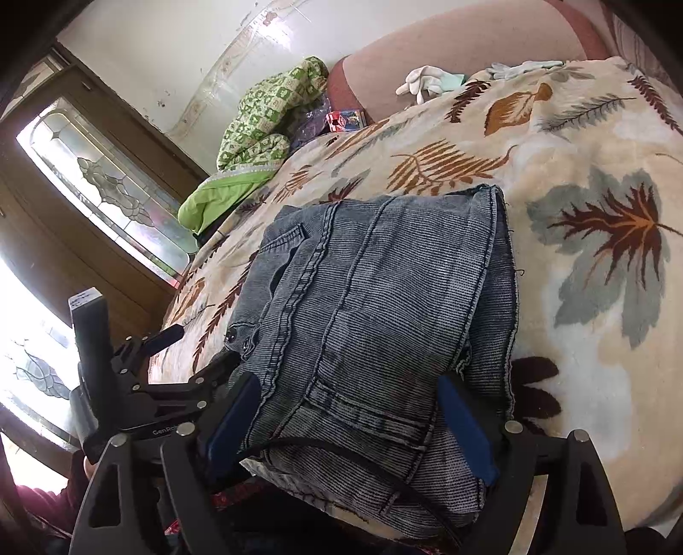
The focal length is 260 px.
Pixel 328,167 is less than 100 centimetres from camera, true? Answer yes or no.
yes

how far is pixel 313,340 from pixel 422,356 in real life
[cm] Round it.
6 centimetres

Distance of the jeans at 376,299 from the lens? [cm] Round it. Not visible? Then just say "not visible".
13 centimetres

